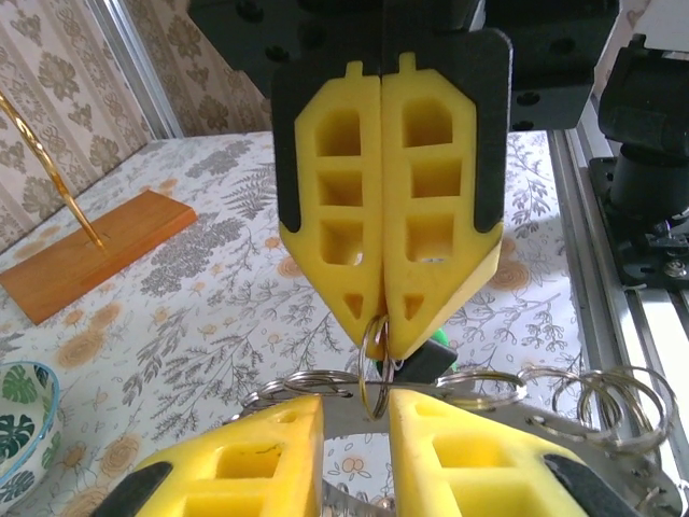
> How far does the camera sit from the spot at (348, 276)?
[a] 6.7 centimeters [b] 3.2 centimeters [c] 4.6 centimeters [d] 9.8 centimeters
[d] 9.8 centimeters
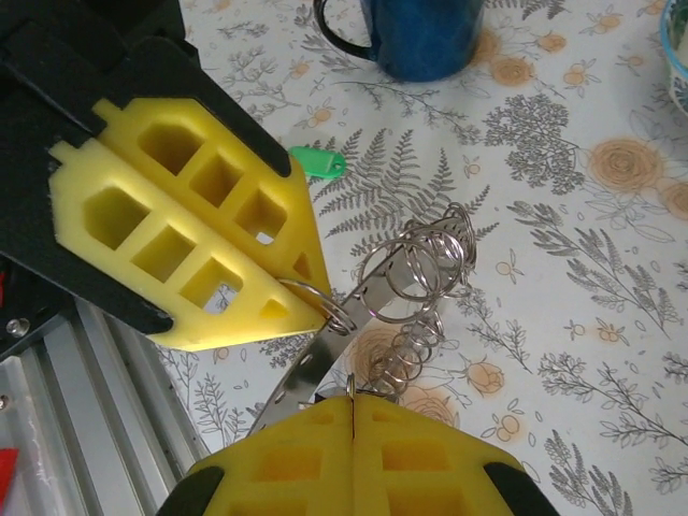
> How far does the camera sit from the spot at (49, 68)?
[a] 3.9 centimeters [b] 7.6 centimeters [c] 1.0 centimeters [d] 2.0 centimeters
[b] 7.6 centimeters
